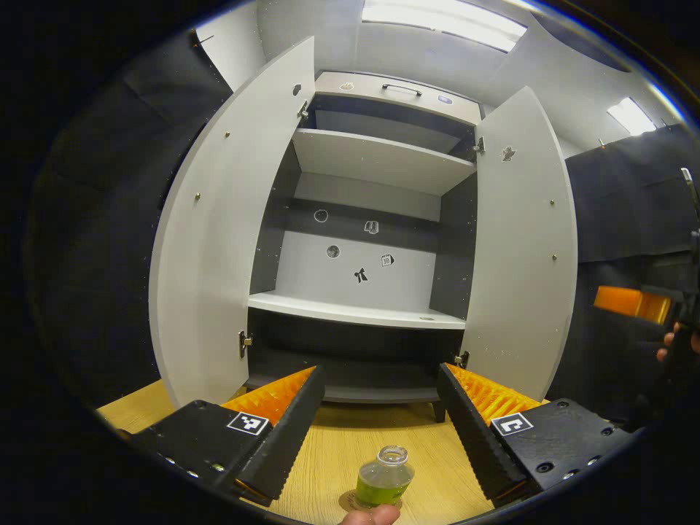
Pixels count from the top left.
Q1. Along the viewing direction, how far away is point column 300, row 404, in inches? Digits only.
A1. 3.9

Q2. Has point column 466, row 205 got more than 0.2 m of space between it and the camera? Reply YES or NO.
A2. YES

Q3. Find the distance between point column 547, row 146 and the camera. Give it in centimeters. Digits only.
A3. 22.5

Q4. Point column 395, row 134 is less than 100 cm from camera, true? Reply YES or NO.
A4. YES

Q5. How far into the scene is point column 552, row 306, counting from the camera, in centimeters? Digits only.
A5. 21.7

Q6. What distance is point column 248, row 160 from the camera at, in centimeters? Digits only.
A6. 28.4

